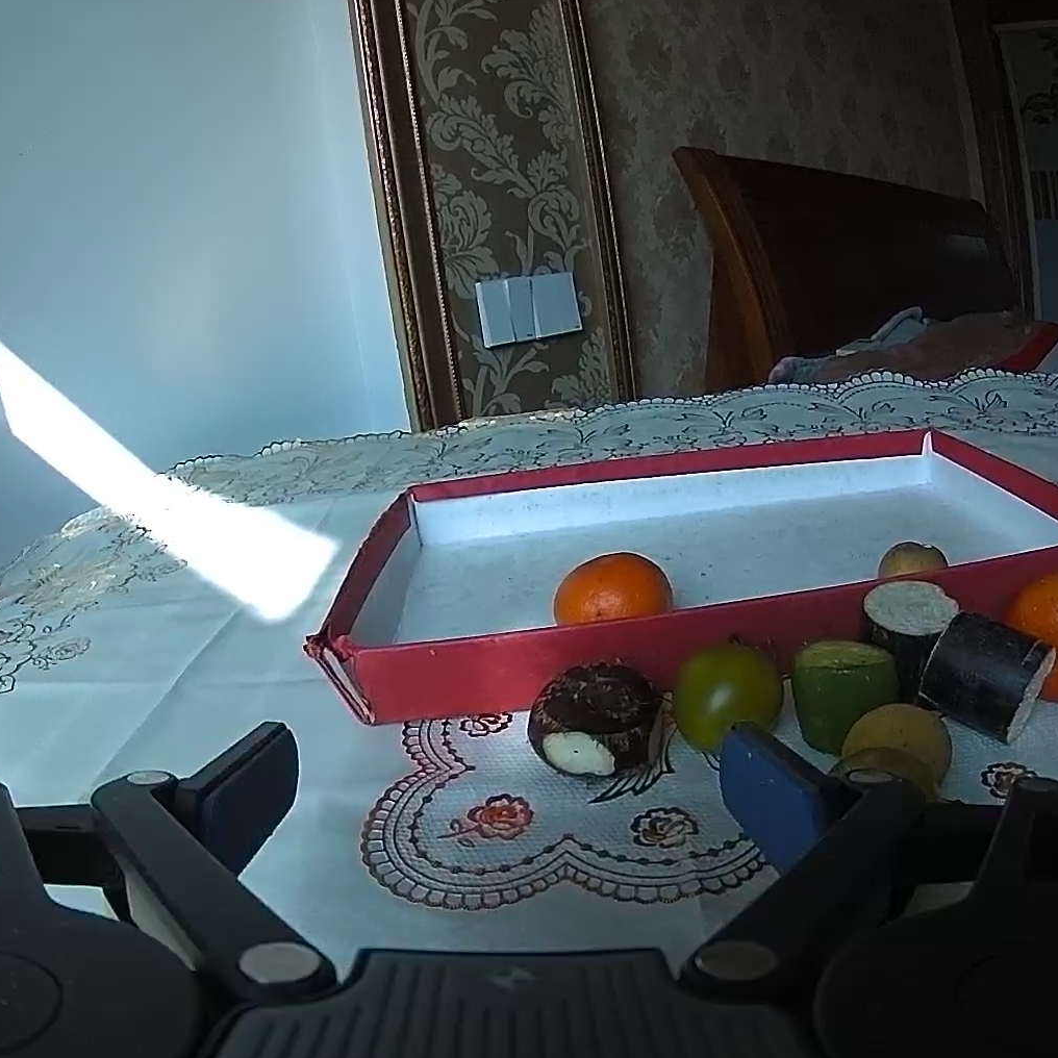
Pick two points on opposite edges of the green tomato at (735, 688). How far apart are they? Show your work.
Actual size: about 3.4 cm
Endpoints: (674, 717), (778, 669)
Size in pixels = sqrt((778 - 674)^2 + (717 - 669)^2) = 115 px
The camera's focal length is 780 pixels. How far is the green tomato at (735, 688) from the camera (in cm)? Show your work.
Depth = focal length * actual size / size in pixels = 780 * 3.4 / 115 = 23.1 cm
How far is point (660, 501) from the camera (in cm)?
42.6
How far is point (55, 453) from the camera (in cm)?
78.1
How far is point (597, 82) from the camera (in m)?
1.119
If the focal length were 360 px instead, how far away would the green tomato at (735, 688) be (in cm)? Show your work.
Depth = focal length * actual size / size in pixels = 360 * 3.4 / 115 = 10.6 cm
